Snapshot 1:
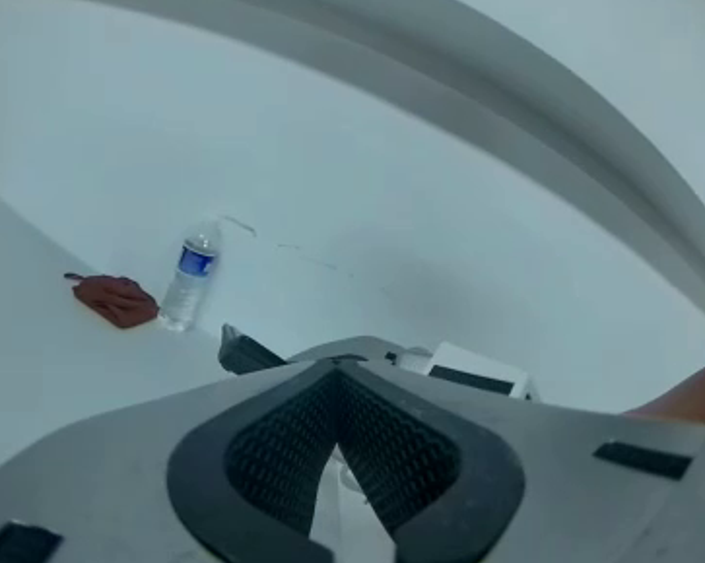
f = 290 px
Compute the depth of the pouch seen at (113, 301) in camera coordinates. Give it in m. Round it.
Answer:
Approximately 0.42 m
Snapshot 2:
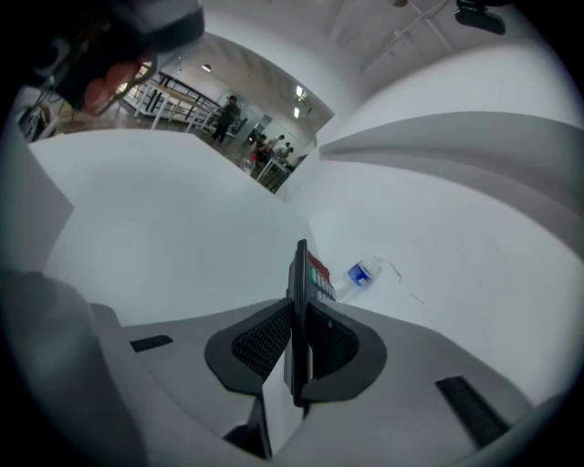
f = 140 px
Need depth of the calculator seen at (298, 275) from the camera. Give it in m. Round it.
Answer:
Approximately 0.11 m
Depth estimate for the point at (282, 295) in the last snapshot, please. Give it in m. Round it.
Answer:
Approximately 0.32 m
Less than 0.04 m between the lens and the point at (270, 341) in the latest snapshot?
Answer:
No
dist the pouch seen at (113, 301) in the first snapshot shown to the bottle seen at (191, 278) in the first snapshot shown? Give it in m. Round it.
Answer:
Approximately 0.15 m
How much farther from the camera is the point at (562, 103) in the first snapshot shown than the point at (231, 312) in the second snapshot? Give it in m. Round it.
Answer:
0.33 m
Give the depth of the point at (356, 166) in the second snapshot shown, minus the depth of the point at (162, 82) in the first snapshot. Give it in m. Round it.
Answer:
0.46 m
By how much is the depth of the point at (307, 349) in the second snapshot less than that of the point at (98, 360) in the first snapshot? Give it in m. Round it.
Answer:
0.25 m
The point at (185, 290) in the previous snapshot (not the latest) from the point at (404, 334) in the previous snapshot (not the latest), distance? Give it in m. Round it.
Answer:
Approximately 0.39 m
